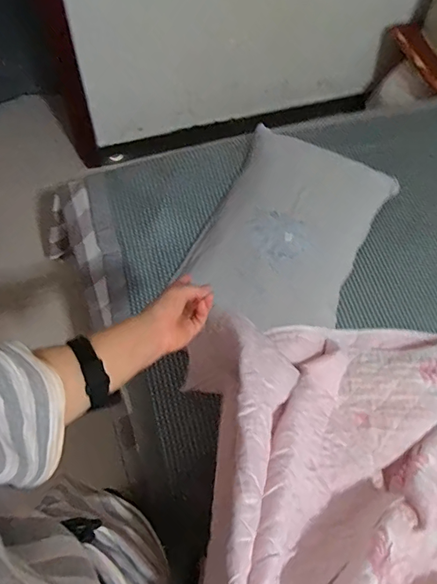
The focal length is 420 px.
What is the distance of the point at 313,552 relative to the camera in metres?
0.602

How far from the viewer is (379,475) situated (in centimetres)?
81.6

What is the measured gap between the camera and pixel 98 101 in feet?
5.151

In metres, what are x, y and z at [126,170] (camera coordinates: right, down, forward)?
(-0.239, -0.316, 1.089)

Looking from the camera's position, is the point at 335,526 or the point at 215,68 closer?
the point at 335,526

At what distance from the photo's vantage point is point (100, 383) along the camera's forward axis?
0.444 metres

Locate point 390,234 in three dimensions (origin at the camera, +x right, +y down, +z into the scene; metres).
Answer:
(0.458, -0.152, 1.118)

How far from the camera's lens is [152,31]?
146.9 centimetres

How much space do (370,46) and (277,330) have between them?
146.0 centimetres

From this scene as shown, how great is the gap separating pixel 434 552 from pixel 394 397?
27.1 cm

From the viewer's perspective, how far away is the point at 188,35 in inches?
60.50

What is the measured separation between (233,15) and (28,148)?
0.931 metres

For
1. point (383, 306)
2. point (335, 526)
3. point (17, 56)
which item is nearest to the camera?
point (335, 526)

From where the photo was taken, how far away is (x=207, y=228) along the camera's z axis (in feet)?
3.419

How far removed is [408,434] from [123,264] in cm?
71.5

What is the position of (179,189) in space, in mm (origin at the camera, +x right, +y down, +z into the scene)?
(-102, -266, 1086)

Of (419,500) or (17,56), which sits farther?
(17,56)

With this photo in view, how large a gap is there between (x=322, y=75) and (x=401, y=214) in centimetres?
93.3

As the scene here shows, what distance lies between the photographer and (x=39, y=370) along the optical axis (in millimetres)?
357

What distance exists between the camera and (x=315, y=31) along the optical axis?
1.624 m

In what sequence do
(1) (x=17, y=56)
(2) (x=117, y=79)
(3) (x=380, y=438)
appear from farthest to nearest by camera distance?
1. (2) (x=117, y=79)
2. (1) (x=17, y=56)
3. (3) (x=380, y=438)

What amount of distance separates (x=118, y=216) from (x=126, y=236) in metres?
0.060
